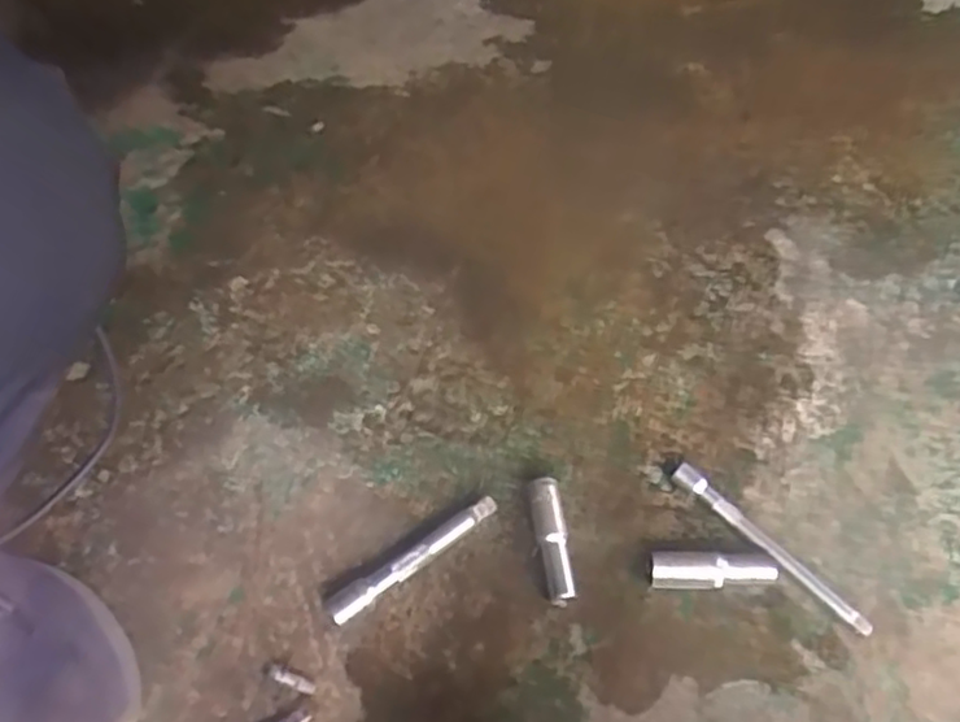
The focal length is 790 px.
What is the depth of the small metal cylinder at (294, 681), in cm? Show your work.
Edge pixels: (266, 667), (316, 691)
Actual span ≈ 3.4 cm
Span in the image = √((316 − 266)² + (691 − 667)²) = 55 px
Distance = focal length × actual span / span in the image = 790 × 3.4 / 55 = 48.8 cm
